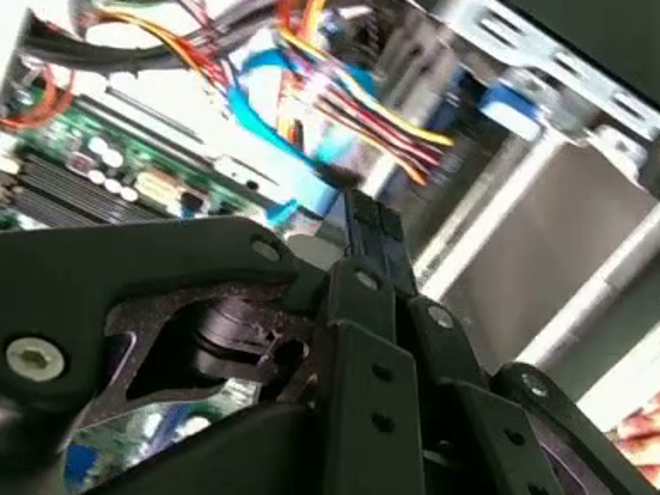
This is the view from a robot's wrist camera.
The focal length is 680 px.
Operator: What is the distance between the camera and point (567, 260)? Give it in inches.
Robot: roughly 11.1 inches
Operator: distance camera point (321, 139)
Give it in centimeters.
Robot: roughly 30.3 centimeters
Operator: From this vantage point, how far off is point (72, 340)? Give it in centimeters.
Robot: roughly 7.4 centimeters
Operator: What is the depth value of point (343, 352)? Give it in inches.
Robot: roughly 3.7 inches
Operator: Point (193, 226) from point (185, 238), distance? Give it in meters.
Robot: roughly 0.005 meters
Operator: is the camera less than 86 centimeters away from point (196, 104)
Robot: yes
